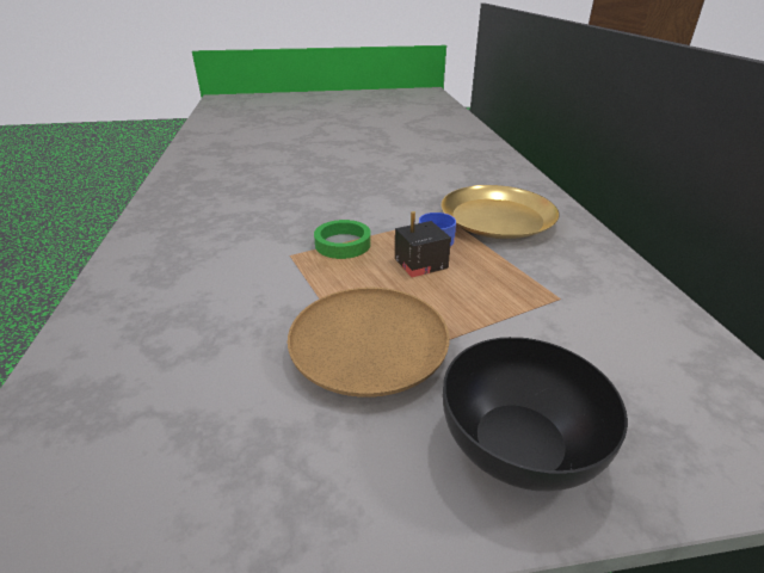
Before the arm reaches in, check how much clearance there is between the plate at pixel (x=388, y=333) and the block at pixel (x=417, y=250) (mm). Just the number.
72

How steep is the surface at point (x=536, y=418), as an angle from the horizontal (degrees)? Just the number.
1

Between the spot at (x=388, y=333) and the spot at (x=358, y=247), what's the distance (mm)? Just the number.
214

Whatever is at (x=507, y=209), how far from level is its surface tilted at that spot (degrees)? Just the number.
0

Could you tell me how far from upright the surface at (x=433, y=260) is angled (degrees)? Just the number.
0

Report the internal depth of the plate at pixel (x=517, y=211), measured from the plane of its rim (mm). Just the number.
20

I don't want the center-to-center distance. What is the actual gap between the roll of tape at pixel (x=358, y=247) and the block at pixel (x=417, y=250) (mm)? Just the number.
53

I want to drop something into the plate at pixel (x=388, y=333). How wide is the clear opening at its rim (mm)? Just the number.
196

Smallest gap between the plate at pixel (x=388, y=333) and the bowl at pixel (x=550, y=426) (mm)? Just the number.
36

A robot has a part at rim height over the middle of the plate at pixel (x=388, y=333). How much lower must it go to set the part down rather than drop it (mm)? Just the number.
18

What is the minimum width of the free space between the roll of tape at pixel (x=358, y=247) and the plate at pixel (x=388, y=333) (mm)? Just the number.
122

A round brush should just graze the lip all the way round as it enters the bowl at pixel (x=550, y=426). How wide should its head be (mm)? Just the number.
164

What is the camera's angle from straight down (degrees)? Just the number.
56

